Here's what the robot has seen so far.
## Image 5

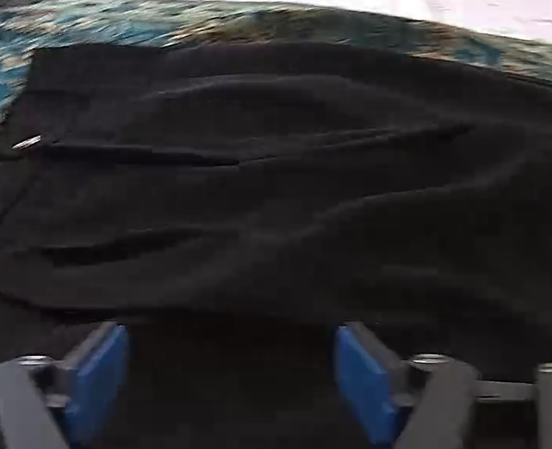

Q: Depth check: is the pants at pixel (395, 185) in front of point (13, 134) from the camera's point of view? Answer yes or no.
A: Yes.
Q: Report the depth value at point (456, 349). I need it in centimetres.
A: 22.6 centimetres.
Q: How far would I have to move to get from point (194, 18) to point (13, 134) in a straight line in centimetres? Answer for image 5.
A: 28.3 centimetres.
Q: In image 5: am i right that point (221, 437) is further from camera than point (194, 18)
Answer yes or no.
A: No.
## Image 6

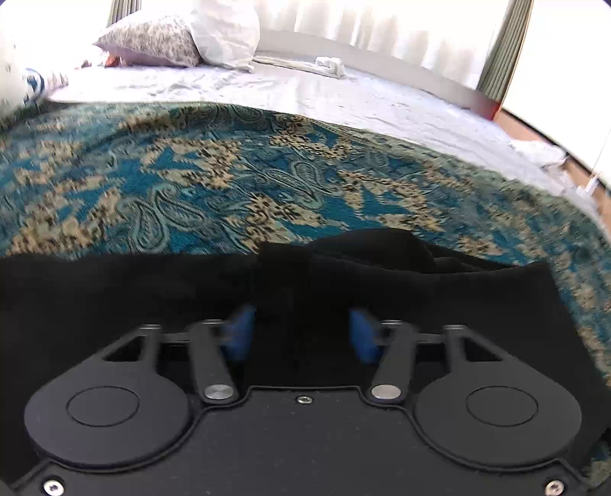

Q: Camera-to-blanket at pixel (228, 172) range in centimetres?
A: 28.8 centimetres.
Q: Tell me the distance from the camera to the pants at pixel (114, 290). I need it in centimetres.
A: 13.6 centimetres.
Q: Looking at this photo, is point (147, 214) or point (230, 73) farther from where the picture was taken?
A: Point (230, 73).
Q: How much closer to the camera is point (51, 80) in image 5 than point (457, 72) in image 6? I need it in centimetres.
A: 92.4 centimetres.
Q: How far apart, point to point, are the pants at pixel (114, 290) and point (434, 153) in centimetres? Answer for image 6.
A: 56.1 centimetres.
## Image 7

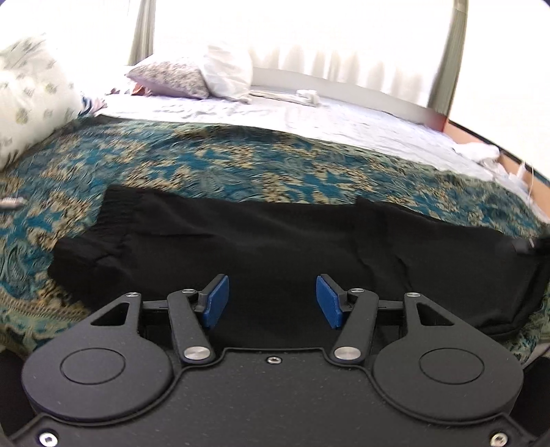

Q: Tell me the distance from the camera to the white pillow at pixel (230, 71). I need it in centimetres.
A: 101.0 centimetres.
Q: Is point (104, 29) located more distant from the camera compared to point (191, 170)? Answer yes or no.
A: Yes.
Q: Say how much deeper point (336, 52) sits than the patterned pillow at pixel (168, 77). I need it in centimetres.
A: 48.3 centimetres.
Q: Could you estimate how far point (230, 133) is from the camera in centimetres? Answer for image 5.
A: 36.6 centimetres.
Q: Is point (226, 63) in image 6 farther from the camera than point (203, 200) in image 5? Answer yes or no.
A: Yes.
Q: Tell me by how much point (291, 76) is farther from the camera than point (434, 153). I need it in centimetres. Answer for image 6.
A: 31.9 centimetres.
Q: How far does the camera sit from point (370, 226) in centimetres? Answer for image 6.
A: 27.0 centimetres.
